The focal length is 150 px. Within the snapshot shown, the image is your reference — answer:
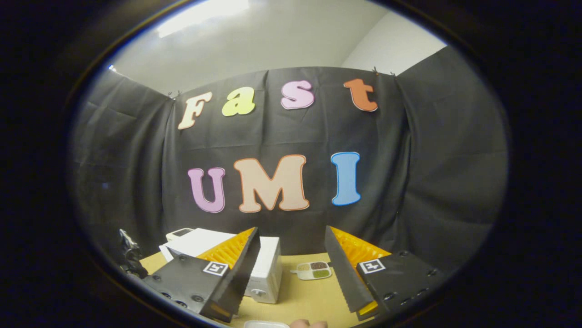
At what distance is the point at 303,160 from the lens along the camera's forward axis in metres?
0.714

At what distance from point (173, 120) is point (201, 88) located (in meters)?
0.347

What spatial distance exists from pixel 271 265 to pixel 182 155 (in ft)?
2.831

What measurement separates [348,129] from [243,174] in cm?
61.2

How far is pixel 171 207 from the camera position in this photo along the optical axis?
71.5 centimetres

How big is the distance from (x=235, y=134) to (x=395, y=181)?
0.953 m

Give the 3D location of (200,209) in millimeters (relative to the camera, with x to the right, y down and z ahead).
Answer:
(-547, 285, 715)

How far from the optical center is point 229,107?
29.84 inches

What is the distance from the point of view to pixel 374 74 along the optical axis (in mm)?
733

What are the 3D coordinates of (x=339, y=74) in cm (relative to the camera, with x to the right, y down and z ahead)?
(31.6, -69.9, 74.3)

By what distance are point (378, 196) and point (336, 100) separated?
25.24 inches

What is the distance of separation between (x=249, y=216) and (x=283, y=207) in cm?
19.1

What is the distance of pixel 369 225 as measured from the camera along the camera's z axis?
69.0cm

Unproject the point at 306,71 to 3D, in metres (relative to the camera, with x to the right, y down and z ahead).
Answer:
(0.098, -0.713, 0.761)

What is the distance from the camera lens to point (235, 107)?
2.478 ft

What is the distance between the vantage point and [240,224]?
2.322 feet

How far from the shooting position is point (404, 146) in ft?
2.189

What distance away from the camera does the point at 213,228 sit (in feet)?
2.315
